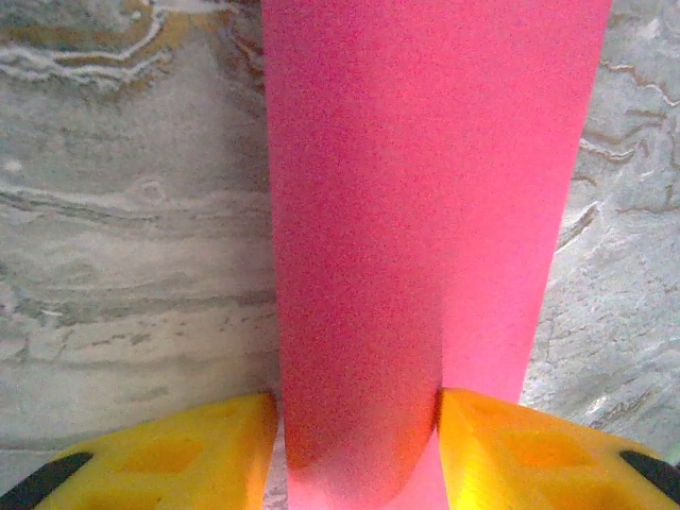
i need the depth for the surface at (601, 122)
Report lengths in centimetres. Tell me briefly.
About 11.2cm from the camera.
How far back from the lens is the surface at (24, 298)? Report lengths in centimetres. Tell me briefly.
Somewhere near 6.1cm.
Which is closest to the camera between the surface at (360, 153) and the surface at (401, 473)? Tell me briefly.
Looks like the surface at (360, 153).
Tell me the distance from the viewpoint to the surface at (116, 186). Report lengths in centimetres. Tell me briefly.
About 6.2cm from the camera.
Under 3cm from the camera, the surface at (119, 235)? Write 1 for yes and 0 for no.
0
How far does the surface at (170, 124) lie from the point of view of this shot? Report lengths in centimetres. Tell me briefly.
The camera is 6.2cm from the surface at (170, 124).
